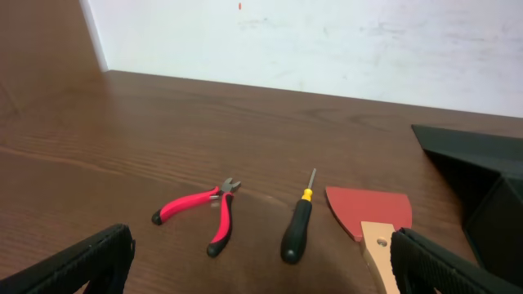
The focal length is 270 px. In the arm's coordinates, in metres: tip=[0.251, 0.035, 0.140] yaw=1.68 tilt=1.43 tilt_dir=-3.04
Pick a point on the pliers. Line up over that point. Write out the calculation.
Pliers: pixel (197, 199)
Where the gripper would land: below the image
Offset right in the image ≈ -0.072 m
Offset up in the image ≈ 0.163 m
Image right, in the arm's axes = (cos(yaw), sin(yaw)) = (cos(1.68), sin(1.68)) = (-0.109, 0.994)
Image up, in the arm's axes = (-sin(yaw), cos(yaw)) = (-0.994, -0.109)
Move = offset right × image right + offset up × image up = -0.072 × (-0.109, 0.994) + 0.163 × (-0.994, -0.109) = (-0.154, -0.089) m
New position = tip + move = (0.251, 0.035) + (-0.154, -0.089) = (0.097, -0.054) m
Distance to move = √((-0.154)² + (-0.089)²) = 0.178 m
Lined up already (within 0.02 m)? 0.178 ≥ 0.02, so no
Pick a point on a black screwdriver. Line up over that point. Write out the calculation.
Black screwdriver: pixel (295, 237)
Where the gripper would land: below the image
Offset right in the image ≈ 0.037 m
Offset up in the image ≈ 0.109 m
Image right, in the arm's axes = (cos(yaw), sin(yaw)) = (cos(1.68), sin(1.68)) = (-0.109, 0.994)
Image up, in the arm's axes = (-sin(yaw), cos(yaw)) = (-0.994, -0.109)
Move = offset right × image right + offset up × image up = 0.037 × (-0.109, 0.994) + 0.109 × (-0.994, -0.109) = (-0.112, 0.025) m
New position = tip + move = (0.251, 0.035) + (-0.112, 0.025) = (0.139, 0.060) m
Distance to move = √((-0.112)² + 0.025²) = 0.115 m
Lined up already (within 0.02 m)? 0.115 ≥ 0.02, so no
